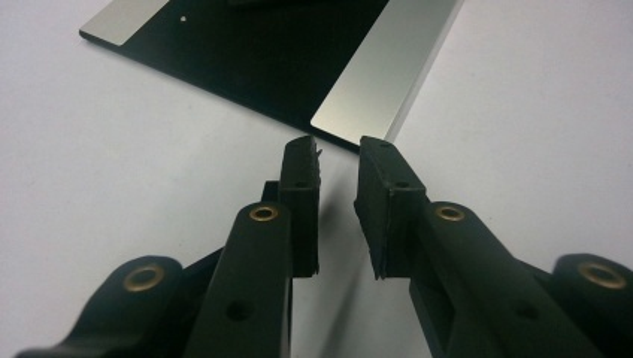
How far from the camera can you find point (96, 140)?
5.33 inches

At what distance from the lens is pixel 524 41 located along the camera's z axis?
0.496 feet

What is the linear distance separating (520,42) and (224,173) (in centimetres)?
14.7

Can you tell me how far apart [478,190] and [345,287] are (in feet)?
0.197

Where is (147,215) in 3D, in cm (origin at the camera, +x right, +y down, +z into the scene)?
(-6.2, 1.3, 11.9)

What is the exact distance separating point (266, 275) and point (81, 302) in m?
0.088

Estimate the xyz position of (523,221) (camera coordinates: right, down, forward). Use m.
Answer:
(0.072, 0.015, 0.112)

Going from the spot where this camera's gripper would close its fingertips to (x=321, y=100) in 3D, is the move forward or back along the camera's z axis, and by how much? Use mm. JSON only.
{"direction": "forward", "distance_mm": 31}

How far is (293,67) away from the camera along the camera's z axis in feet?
0.484

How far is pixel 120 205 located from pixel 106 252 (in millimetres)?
18

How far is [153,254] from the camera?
11.2cm

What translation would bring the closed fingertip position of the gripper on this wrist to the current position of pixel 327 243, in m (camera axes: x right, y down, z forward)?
(-0.001, 0.027, 0.004)

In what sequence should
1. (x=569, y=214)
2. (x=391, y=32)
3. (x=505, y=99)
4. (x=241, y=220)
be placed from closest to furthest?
(x=241, y=220) < (x=569, y=214) < (x=505, y=99) < (x=391, y=32)

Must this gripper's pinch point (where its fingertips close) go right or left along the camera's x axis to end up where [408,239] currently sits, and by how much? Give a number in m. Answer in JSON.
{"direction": "right", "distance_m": 0.018}

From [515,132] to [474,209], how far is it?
4.0cm

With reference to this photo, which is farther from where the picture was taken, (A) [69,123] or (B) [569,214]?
(A) [69,123]

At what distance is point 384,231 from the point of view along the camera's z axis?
8.1 cm

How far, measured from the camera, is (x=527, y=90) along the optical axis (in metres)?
0.138

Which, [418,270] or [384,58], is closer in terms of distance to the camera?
[418,270]

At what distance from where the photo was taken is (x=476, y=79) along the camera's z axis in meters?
0.142

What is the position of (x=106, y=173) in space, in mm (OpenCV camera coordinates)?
(-83, -2, 128)

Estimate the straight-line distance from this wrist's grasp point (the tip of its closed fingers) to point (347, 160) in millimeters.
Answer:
20

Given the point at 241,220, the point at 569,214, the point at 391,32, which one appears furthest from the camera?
the point at 391,32

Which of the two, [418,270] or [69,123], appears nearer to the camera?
[418,270]

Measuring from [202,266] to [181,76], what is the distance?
0.111 m

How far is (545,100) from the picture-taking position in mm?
135

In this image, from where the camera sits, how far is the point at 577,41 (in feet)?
0.491
